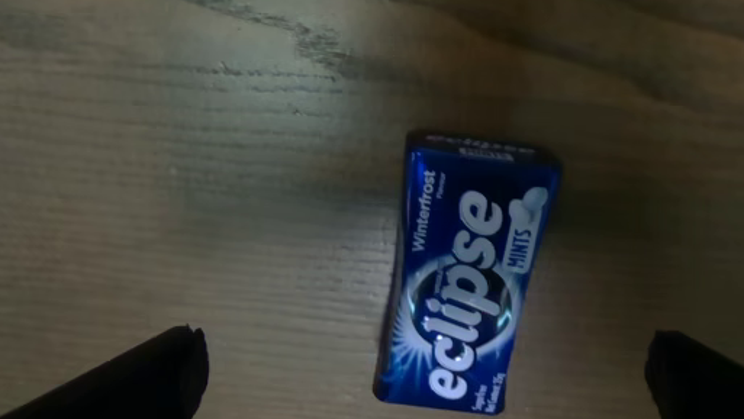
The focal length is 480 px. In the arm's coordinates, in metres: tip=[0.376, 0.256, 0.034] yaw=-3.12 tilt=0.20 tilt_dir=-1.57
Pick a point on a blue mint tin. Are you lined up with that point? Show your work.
Blue mint tin: at (467, 273)
Going straight down, the gripper lands at: (434, 284)
Error right in the picture ~ 0.008 m
Error up in the picture ~ 0.003 m
Picture right, in the arm's axes = (cos(yaw), sin(yaw)) = (cos(-3.12), sin(-3.12)) = (-1.000, -0.022)
Picture up, in the arm's axes = (-sin(yaw), cos(yaw)) = (0.022, -1.000)
Move = error right * picture right + error up * picture up = 0.008 * (-1.000, -0.022) + 0.003 * (0.022, -1.000) = (-0.008, -0.003) m
Target = tip + move = (0.376, 0.256) + (-0.008, -0.003) = (0.368, 0.253) m
Distance to move = sqrt((-0.008)**2 + (-0.003)**2) = 0.009 m
Lined up (within 0.02 m)? 0.009 < 0.02, so yes
